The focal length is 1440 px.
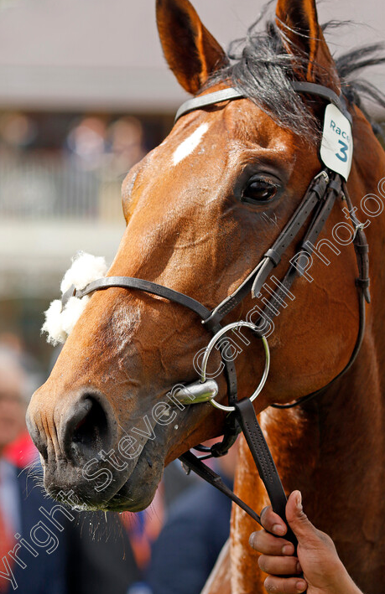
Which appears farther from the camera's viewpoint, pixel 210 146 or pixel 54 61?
pixel 54 61

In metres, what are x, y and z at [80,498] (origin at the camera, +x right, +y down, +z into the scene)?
(-0.27, 0.49, 3.50)

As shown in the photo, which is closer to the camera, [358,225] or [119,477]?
[119,477]

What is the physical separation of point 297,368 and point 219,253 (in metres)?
0.45

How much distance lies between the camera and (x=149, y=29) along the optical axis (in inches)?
1505

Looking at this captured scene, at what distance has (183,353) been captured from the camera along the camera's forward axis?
3.82 metres

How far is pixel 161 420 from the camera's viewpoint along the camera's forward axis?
3.69 meters

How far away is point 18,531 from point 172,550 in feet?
2.97

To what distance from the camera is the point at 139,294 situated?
380 centimetres

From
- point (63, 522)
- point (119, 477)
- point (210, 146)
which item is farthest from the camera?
point (63, 522)

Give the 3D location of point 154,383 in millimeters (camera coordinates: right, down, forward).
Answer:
(-97, 221, 3699)

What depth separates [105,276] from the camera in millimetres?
4018

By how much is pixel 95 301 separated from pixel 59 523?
4871 millimetres

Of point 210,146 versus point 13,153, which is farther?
point 13,153

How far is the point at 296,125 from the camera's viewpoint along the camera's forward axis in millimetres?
4300

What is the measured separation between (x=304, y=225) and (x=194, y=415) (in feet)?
2.42

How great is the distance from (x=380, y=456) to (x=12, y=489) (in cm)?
456

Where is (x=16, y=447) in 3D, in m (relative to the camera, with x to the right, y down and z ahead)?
(-1.21, 1.04, 9.97)

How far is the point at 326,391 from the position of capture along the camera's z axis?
177 inches

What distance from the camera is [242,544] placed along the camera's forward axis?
4.74m

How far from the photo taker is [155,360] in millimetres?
3722

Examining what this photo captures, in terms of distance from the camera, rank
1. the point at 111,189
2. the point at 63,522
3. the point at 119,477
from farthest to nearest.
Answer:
1. the point at 111,189
2. the point at 63,522
3. the point at 119,477

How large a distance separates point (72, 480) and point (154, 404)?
0.34 metres
